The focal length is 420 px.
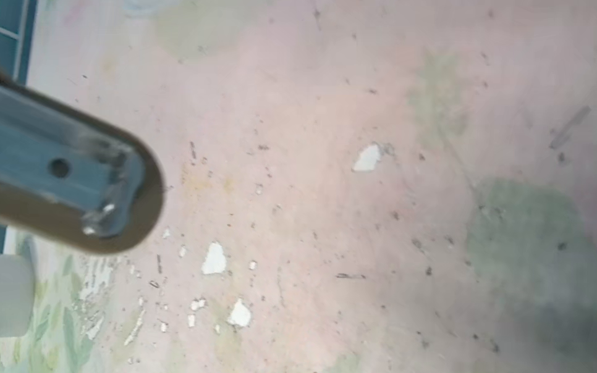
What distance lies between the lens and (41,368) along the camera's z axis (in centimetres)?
37.5

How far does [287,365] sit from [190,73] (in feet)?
0.599

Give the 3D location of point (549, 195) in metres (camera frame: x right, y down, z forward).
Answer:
(0.070, 0.004, 0.136)

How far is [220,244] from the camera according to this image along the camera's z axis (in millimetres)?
225

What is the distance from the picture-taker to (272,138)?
214mm

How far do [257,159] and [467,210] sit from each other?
10.5 cm

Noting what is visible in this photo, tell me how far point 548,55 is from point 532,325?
2.94 inches

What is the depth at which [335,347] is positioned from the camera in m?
0.168

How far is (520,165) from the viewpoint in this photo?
0.143 metres

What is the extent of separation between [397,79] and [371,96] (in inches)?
0.42

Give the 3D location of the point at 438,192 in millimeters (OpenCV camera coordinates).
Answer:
(46, 4, 156)

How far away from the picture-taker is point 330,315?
17.2cm

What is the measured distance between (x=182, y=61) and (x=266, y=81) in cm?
8.7

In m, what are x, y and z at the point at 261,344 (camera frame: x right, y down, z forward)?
(-0.018, 0.071, 0.192)

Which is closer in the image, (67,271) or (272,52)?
(272,52)

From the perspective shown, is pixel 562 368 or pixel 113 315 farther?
pixel 113 315

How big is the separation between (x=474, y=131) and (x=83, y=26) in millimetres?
417

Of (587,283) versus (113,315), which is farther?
(113,315)

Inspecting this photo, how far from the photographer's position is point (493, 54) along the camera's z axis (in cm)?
15.6

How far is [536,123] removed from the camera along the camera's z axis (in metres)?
0.143

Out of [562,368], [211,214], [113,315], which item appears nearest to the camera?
[562,368]

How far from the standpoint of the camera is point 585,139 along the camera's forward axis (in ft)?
0.440

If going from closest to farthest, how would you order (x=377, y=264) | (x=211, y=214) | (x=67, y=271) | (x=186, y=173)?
(x=377, y=264), (x=211, y=214), (x=186, y=173), (x=67, y=271)
